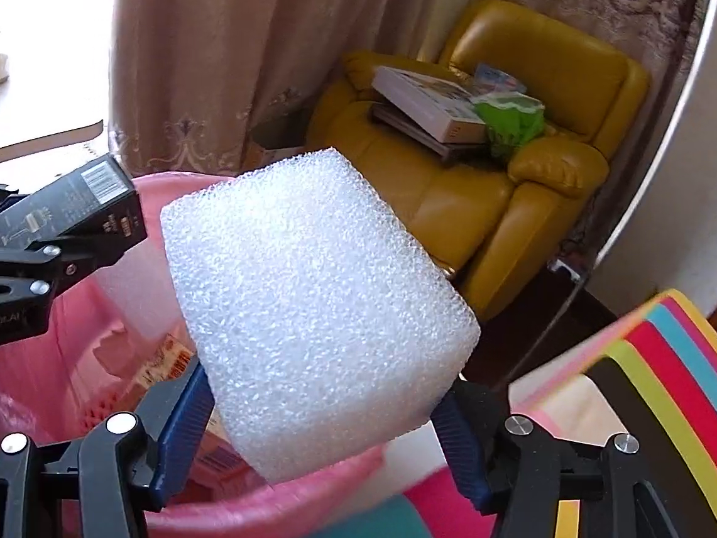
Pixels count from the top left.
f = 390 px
| the white foam block at (331, 335) grip opening (centimetres) | 5.9 |
| the white foam block at (331, 335) depth from viewpoint (centimetres) | 8.2 |
